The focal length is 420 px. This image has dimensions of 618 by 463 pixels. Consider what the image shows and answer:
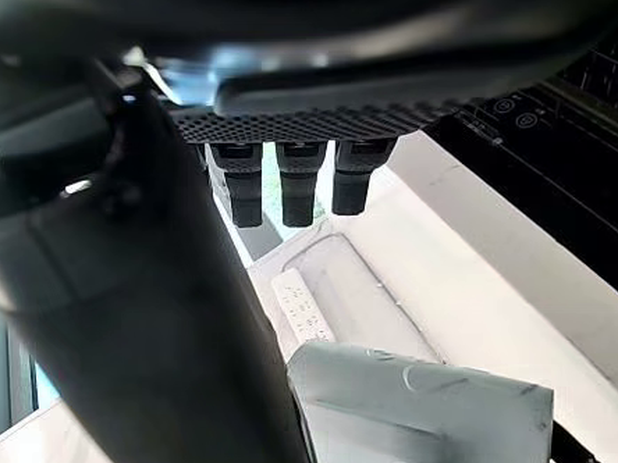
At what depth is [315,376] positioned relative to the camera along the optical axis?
0.190m

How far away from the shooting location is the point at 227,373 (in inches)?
2.33

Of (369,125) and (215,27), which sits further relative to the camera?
(369,125)

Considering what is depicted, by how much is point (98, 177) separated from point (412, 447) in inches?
6.62

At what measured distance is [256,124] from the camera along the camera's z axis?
7.7cm

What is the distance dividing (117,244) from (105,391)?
2.1cm

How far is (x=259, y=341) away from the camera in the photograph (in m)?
0.066

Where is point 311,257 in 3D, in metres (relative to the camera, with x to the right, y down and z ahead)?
(0.003, 0.064, 0.982)

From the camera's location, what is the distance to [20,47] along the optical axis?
0.142 ft

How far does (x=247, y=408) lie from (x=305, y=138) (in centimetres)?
5.3

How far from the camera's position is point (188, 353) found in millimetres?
55

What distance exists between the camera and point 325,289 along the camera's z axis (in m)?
0.924

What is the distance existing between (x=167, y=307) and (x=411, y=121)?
0.052 m

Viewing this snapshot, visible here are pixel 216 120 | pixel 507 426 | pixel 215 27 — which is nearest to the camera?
pixel 215 27

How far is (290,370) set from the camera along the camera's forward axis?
0.632 feet

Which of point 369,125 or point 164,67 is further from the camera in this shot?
point 369,125

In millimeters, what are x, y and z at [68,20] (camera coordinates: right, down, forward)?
(-24, -21, 42)

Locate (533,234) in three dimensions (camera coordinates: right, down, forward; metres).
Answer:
(0.132, 0.003, 0.262)

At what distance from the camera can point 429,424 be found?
16.7cm

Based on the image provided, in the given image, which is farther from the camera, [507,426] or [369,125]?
[507,426]

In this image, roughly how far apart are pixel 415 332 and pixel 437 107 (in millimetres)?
786

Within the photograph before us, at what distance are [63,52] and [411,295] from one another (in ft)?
2.323

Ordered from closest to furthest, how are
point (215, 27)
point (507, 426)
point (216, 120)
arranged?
1. point (215, 27)
2. point (216, 120)
3. point (507, 426)
